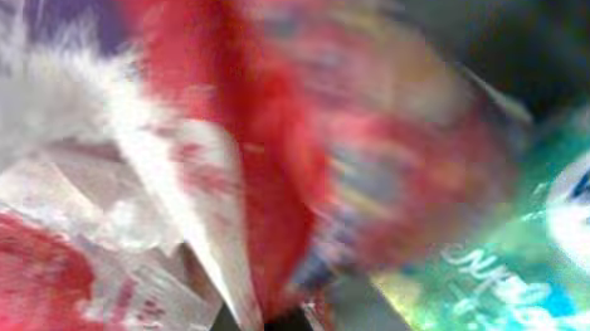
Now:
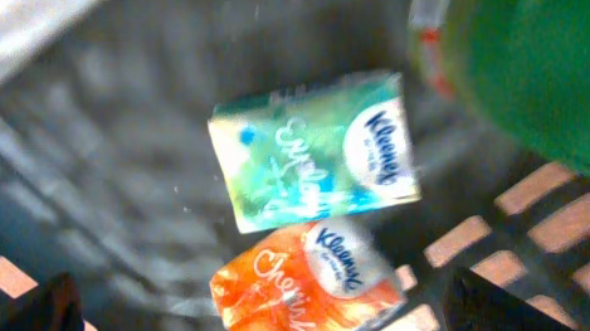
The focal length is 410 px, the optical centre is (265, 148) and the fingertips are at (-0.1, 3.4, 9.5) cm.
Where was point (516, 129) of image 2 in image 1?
out of view
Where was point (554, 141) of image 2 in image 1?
out of view
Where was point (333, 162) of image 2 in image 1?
[548, 268]
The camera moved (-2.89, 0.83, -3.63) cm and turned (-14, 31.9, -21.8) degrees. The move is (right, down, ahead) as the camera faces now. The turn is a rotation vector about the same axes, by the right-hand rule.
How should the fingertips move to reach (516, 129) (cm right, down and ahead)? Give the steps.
Same point in image 1: out of view, so can't triangulate
Depth ≈ 10.0 cm
Right of the camera = (x - centre x) × depth / focal length = (516 - 265) × 10.0 / 410 = 6.1 cm
Down from the camera = (y - centre y) × depth / focal length = (129 - 148) × 10.0 / 410 = -0.5 cm
From the fingertips = (right, down, depth) - fingertips = (6.1, -0.5, 10.0) - (-0.1, 3.4, 9.5) = (6.2, -3.9, 0.5) cm
If I closed now, would that point be between the fingertips? no
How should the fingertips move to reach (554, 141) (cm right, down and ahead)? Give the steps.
Same point in image 1: out of view, so can't triangulate
Depth ≈ 9.5 cm
Right of the camera = (x - centre x) × depth / focal length = (554 - 265) × 9.5 / 410 = 6.7 cm
Down from the camera = (y - centre y) × depth / focal length = (141 - 148) × 9.5 / 410 = -0.2 cm
From the fingertips = (right, down, depth) - fingertips = (6.7, -0.2, 9.5) - (-0.1, 3.4, 9.5) = (6.8, -3.6, 0.0) cm
If I closed now, would that point be between the fingertips? no
